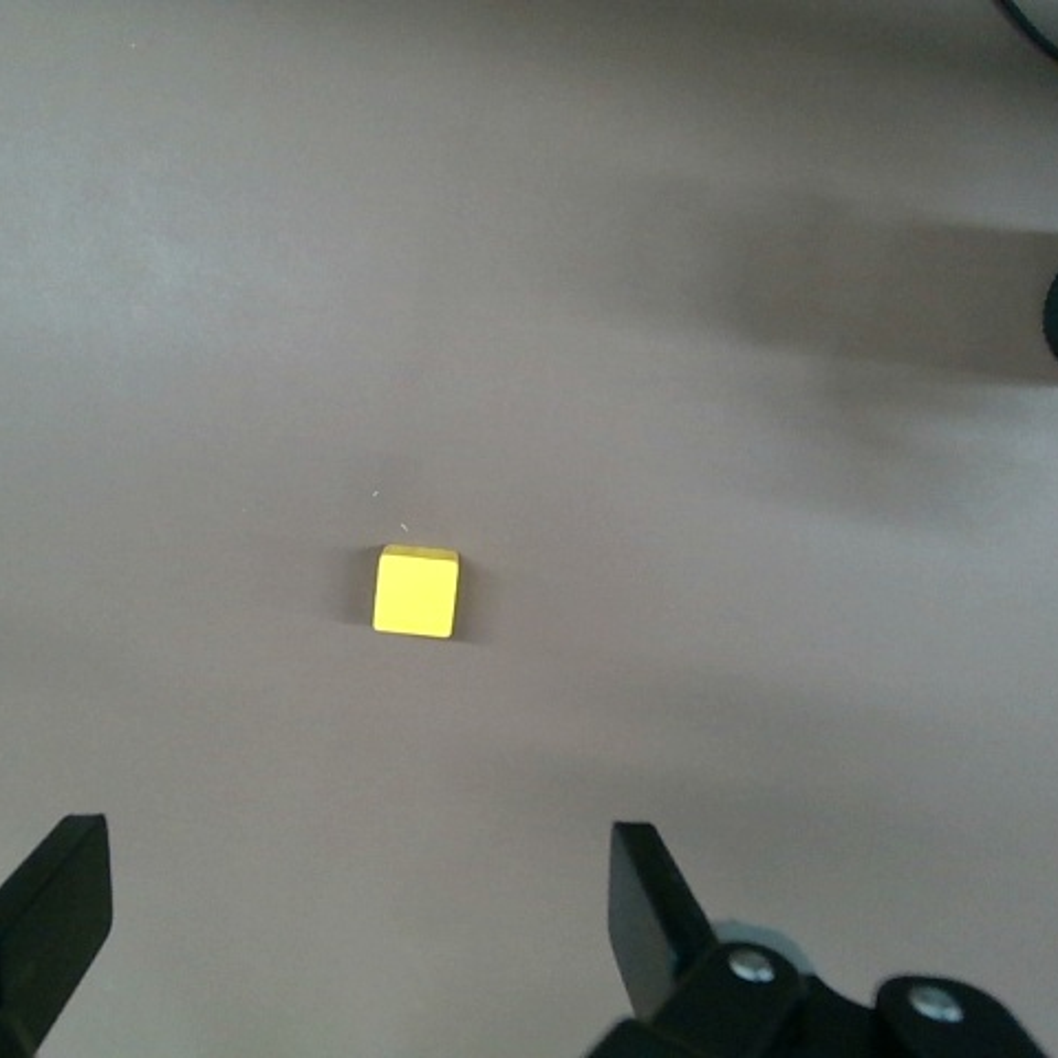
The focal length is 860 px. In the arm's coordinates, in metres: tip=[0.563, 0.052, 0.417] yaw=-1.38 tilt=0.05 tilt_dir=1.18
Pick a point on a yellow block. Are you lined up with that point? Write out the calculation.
Yellow block: pixel (415, 585)
Going straight down, the gripper lands at: (425, 574)
Offset right in the image ≈ -0.006 m
Offset up in the image ≈ -0.007 m
Image right, in the arm's axes = (cos(yaw), sin(yaw)) = (cos(-1.38), sin(-1.38)) = (0.190, -0.982)
Image up, in the arm's axes = (-sin(yaw), cos(yaw)) = (0.982, 0.190)
Move = offset right × image right + offset up × image up = -0.006 × (0.190, -0.982) + (-0.007) × (0.982, 0.190) = (-0.008, 0.005) m
Goal = tip + move = (0.563, 0.052) + (-0.008, 0.005) = (0.555, 0.057) m
Distance to move = √((-0.008)² + 0.005²) = 0.009 m
Lined up (within 0.02 m)? 0.009 < 0.02, so yes
